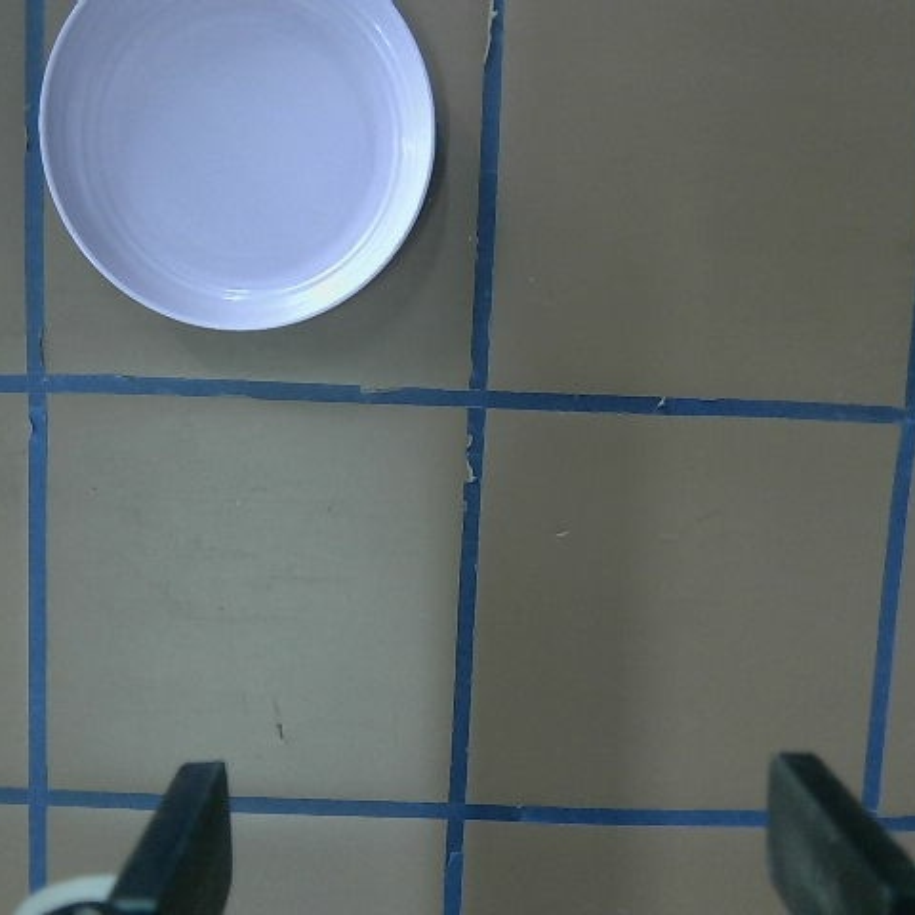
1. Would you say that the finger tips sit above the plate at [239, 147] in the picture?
no
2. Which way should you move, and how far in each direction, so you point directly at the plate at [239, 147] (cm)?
11.4 cm left / 18.8 cm up
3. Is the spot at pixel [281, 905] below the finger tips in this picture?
yes
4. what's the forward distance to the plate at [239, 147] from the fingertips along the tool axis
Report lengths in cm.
33.4 cm
